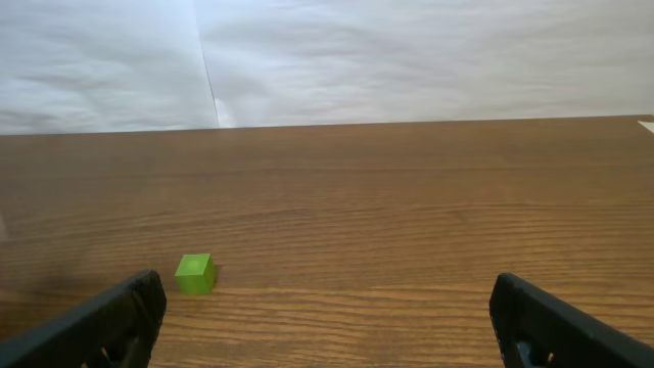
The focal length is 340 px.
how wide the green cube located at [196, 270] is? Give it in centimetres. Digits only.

3.7

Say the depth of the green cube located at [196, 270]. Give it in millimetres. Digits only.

309

